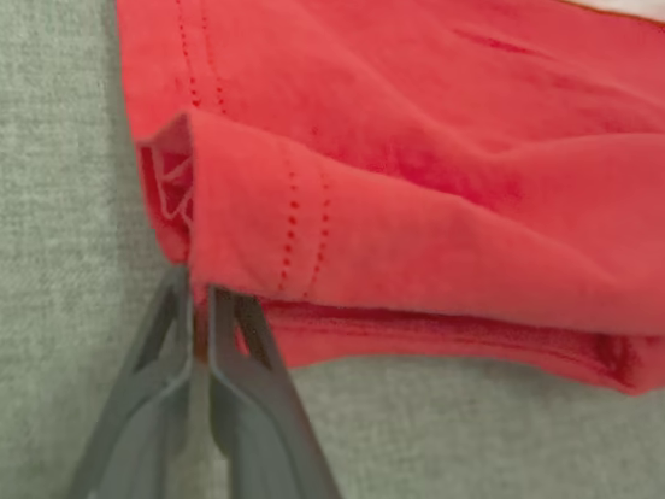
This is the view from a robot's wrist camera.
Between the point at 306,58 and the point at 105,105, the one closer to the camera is the point at 105,105.
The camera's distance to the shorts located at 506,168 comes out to 13.4 cm.
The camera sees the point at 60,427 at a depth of 8.0 cm.
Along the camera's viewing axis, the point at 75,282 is 8.8 cm out.
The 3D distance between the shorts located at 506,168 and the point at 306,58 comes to 4.8 cm.
